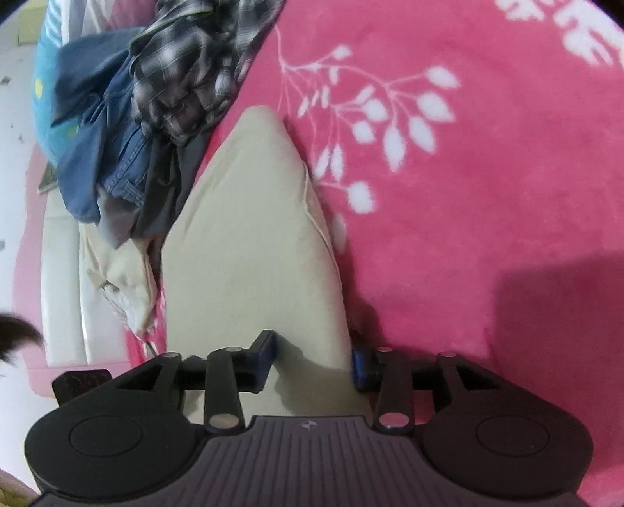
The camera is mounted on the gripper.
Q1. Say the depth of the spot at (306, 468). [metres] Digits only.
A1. 0.044

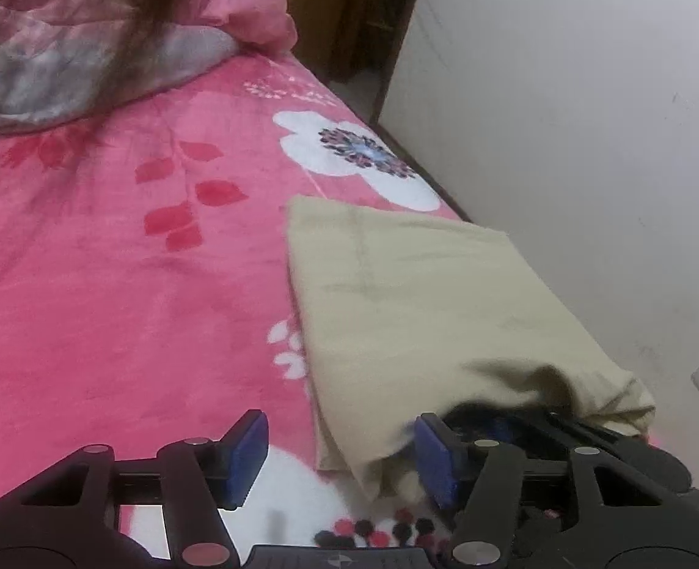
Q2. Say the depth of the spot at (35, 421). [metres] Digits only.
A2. 0.190

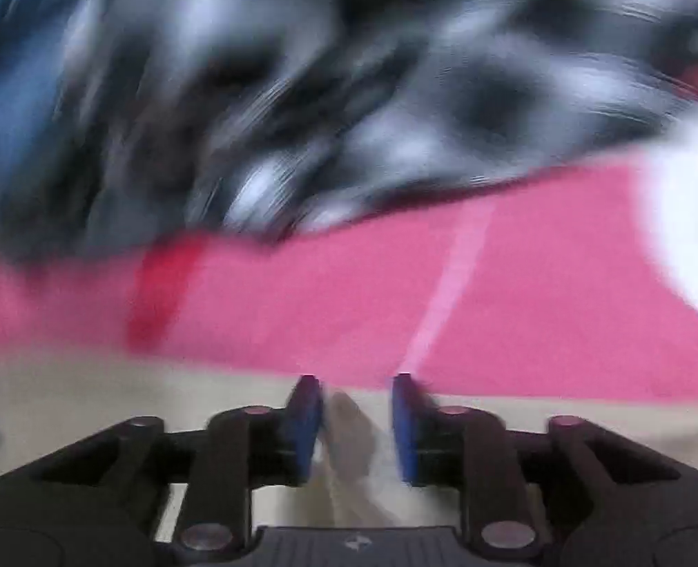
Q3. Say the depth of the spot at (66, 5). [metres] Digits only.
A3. 0.232

